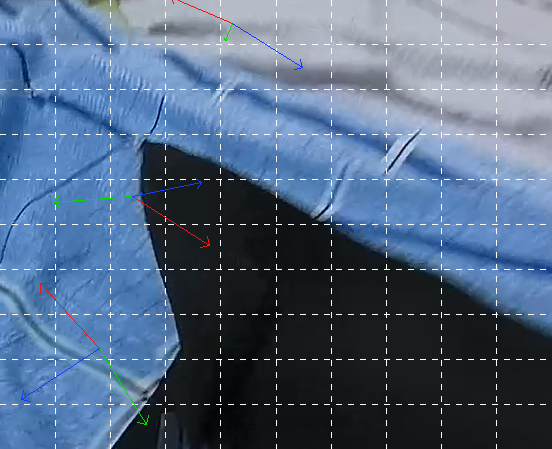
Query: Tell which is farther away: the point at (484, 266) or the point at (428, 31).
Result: the point at (428, 31)
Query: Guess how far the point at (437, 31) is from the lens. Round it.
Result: 37 cm
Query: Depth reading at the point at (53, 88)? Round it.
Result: 34 cm
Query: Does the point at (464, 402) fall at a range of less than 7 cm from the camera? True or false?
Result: false
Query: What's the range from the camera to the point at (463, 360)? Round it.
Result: 16 cm
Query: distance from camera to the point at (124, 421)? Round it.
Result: 18 cm
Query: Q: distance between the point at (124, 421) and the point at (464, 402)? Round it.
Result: 10 cm
